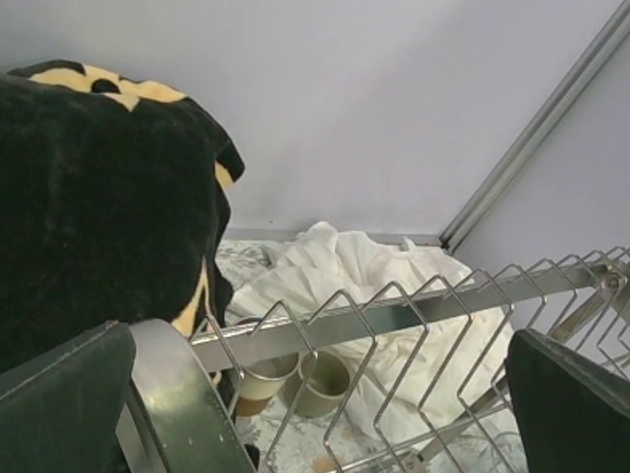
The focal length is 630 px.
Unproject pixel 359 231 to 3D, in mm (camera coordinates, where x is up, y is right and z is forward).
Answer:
(6, 68, 952)

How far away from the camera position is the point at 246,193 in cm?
83.7

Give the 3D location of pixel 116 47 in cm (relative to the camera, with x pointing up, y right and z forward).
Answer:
(18.2, -19.2, 61.3)

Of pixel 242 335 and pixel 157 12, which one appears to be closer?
pixel 242 335

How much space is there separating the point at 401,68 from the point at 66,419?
0.72 meters

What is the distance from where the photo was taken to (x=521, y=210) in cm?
99.7

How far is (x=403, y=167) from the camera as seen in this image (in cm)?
92.2

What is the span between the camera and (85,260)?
404mm

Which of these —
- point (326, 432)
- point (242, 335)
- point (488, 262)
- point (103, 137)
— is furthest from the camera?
point (488, 262)

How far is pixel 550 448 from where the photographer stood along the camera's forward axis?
0.12 m

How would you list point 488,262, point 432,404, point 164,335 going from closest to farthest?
point 164,335 → point 432,404 → point 488,262

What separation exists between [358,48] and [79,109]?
36.5 centimetres

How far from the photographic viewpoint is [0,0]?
1.779 feet

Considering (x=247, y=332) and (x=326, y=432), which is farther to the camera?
(x=326, y=432)

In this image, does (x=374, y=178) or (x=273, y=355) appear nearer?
(x=273, y=355)

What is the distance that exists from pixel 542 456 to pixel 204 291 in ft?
1.31

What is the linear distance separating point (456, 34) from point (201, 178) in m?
0.40

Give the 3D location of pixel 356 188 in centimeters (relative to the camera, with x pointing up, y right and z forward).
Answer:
(6.9, 6.1, 91.6)

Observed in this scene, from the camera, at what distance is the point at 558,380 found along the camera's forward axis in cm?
11.4

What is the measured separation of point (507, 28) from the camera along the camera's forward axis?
2.594 ft

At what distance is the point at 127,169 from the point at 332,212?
19.85 inches

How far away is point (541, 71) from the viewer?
34.51 inches

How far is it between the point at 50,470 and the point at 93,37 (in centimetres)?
56.5
